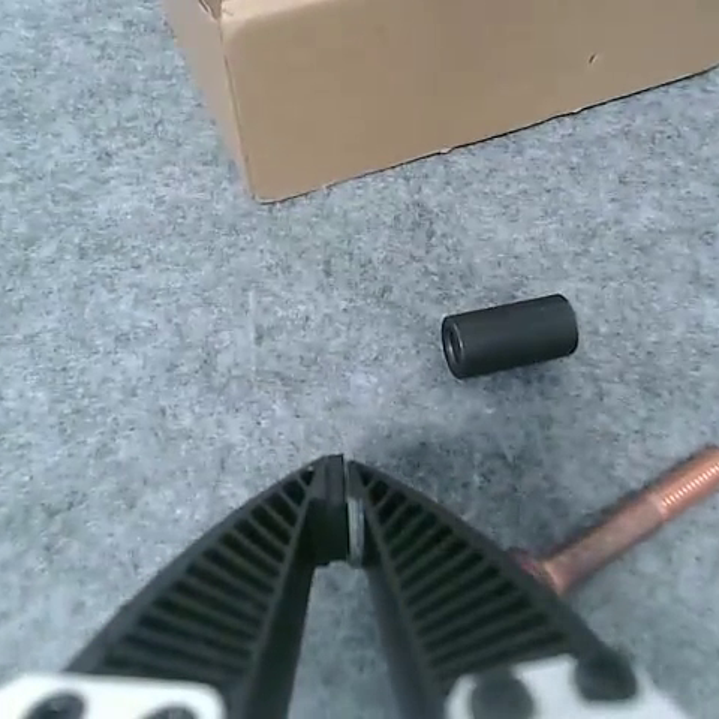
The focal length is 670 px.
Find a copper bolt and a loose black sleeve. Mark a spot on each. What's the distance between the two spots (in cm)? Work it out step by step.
Copper bolt: pixel (637, 517), depth ~ 16.7 cm
Loose black sleeve: pixel (510, 334), depth ~ 18.2 cm
Difference across the image ~ 5.4 cm
Depth difference = 18.2 - 16.7 = 1.5 cm
Straight-line distance = sqrt(difference across the image**2 + depth difference**2) = sqrt(5.4**2 + 1.5**2) = 5.6 cm
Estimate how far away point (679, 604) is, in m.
0.169
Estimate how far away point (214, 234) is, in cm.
21.2
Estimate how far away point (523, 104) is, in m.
0.226
